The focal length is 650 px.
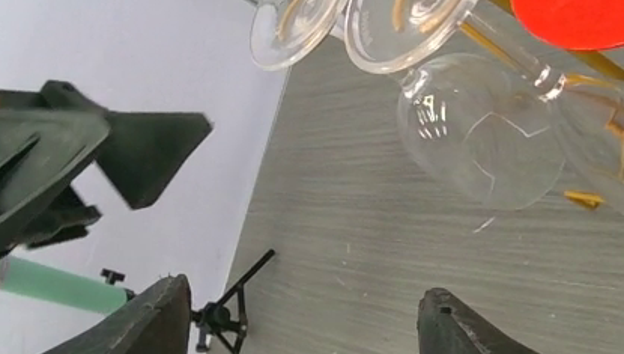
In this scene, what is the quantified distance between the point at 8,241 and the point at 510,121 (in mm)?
245

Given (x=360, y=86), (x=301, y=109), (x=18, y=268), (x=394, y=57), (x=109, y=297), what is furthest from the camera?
(x=301, y=109)

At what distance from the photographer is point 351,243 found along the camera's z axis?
0.740 meters

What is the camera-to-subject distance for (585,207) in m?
0.523

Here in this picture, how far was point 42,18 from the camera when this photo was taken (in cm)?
85.6

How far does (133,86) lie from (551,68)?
0.755 m

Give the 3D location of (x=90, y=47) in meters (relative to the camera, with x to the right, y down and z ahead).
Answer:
(-0.300, -0.174, 0.894)

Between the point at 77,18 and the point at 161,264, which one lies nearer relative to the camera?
the point at 77,18

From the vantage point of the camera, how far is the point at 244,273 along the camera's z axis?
35.33 inches

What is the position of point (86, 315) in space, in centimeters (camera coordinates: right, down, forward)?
(-31.1, 19.1, 88.7)

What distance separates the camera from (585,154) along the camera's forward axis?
296 millimetres

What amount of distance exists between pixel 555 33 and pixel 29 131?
232 millimetres

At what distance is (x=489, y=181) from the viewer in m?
0.338

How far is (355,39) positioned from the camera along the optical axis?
24.5 cm

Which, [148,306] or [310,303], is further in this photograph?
[310,303]

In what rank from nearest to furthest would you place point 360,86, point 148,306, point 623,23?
point 148,306 < point 623,23 < point 360,86

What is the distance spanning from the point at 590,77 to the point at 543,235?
0.973 feet

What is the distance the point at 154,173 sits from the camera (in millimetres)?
392

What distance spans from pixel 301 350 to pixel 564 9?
24.45 inches

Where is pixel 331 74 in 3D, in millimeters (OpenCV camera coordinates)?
(27, -138, 895)

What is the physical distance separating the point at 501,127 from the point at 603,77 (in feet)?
0.167

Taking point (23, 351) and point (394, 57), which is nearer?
point (394, 57)

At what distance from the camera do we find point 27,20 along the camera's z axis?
0.844 m
